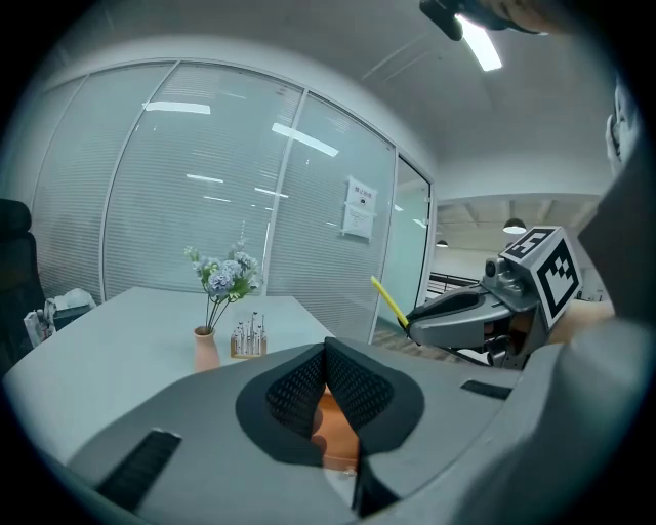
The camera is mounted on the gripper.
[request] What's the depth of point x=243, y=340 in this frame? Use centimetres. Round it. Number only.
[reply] 38
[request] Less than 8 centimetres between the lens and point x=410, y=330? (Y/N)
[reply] N.
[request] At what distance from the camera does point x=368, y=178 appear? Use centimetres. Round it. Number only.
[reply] 130
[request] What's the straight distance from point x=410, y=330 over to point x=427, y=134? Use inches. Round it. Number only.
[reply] 123
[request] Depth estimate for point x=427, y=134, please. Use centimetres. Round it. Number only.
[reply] 182
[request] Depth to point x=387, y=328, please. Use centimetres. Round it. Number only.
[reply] 210
